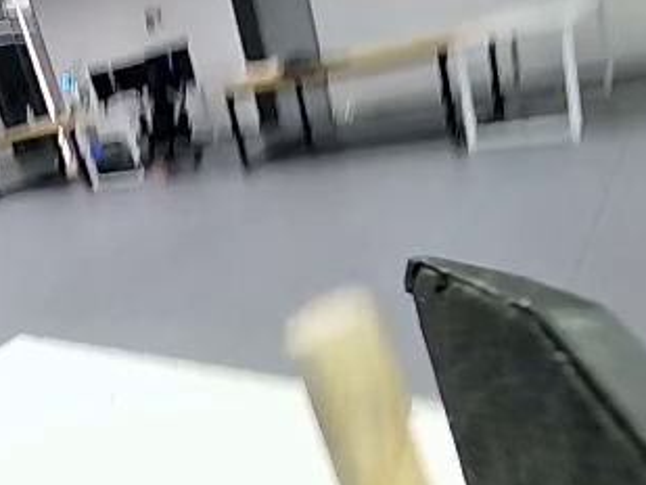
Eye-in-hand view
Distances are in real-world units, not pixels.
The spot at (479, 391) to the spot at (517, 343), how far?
1.2cm
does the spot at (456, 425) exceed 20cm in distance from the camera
nope
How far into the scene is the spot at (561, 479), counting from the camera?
7.2cm
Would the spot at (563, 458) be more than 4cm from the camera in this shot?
yep
